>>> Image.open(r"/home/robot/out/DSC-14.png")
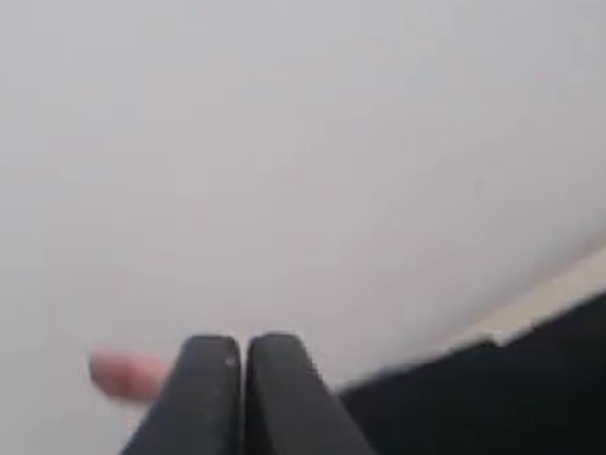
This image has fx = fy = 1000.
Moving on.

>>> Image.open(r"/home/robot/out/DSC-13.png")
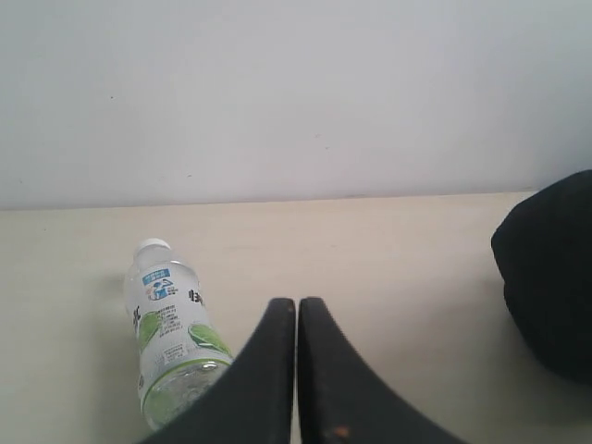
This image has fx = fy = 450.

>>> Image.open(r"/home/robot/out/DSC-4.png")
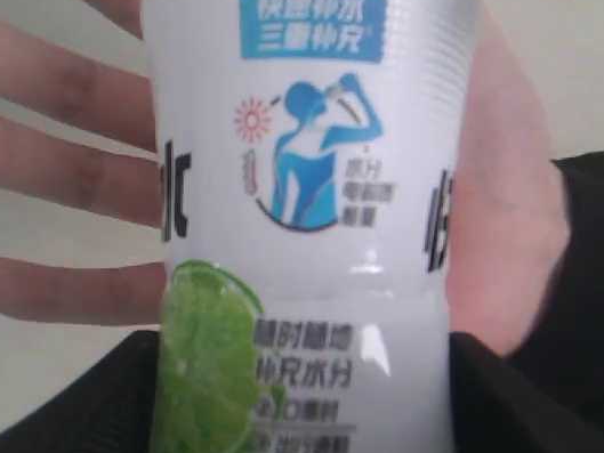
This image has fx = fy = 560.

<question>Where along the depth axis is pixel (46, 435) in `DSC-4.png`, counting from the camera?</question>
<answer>7.4 cm</answer>
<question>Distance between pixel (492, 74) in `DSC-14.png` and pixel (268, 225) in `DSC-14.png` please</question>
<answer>16.6 cm</answer>
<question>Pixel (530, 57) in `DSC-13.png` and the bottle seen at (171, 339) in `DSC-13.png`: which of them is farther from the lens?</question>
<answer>pixel (530, 57) in `DSC-13.png`</answer>
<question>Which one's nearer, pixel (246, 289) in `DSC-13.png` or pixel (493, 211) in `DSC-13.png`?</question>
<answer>pixel (246, 289) in `DSC-13.png`</answer>
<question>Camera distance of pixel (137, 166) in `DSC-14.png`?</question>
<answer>59.1 cm</answer>
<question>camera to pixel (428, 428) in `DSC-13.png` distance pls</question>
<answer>6.5 cm</answer>
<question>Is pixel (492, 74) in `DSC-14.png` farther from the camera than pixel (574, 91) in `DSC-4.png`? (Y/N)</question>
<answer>Y</answer>
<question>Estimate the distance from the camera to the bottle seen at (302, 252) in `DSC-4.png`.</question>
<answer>8.3 cm</answer>
